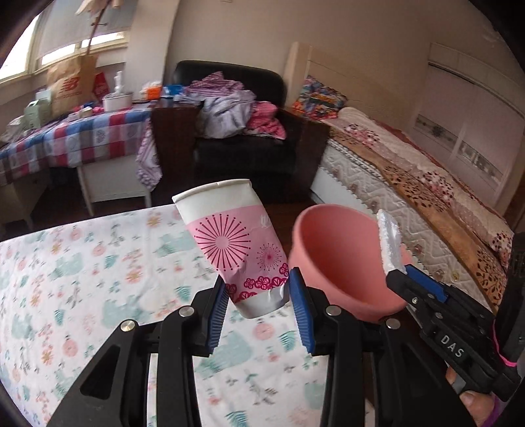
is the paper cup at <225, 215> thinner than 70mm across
Yes
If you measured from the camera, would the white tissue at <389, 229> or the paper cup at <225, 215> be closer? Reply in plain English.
The paper cup sits closer.
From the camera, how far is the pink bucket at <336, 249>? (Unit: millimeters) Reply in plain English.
413mm, roughly.
